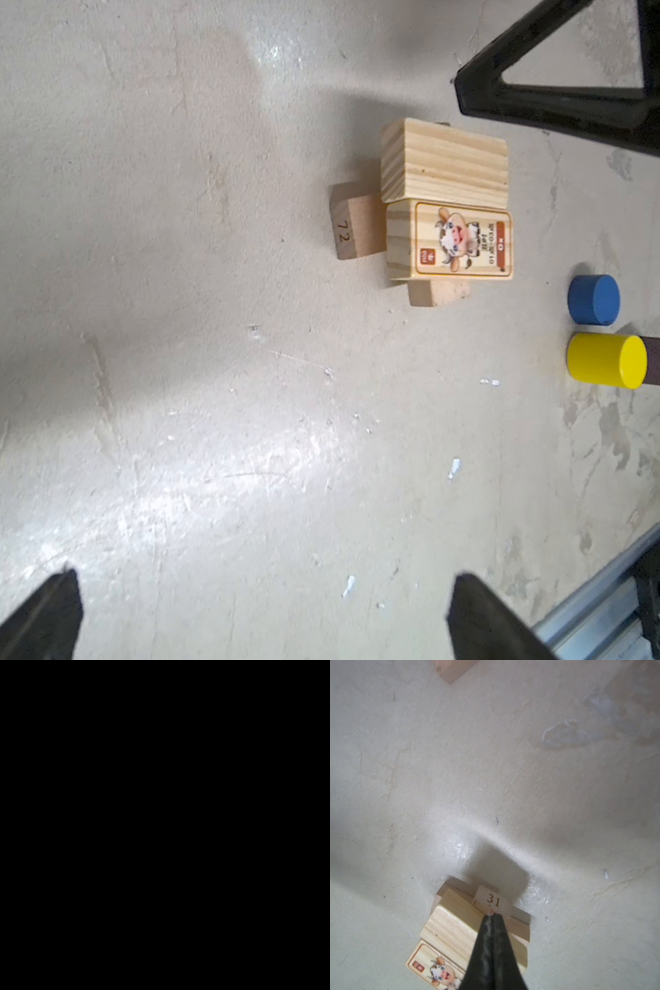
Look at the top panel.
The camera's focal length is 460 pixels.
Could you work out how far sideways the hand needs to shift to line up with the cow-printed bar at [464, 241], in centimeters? 8 cm to the right to line up with the cow-printed bar at [464, 241].
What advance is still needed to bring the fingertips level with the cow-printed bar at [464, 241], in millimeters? 117 mm from the fingertips.
